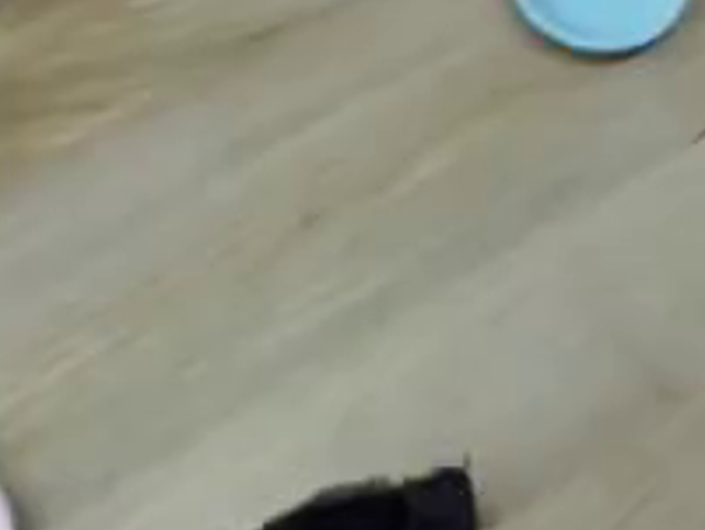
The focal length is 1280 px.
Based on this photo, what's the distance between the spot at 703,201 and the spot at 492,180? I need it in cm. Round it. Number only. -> 9
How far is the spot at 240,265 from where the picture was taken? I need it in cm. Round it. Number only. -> 52
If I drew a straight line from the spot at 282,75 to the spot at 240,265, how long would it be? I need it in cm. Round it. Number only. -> 9
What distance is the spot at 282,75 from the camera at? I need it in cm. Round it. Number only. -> 56
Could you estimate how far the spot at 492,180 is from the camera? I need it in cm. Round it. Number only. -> 53
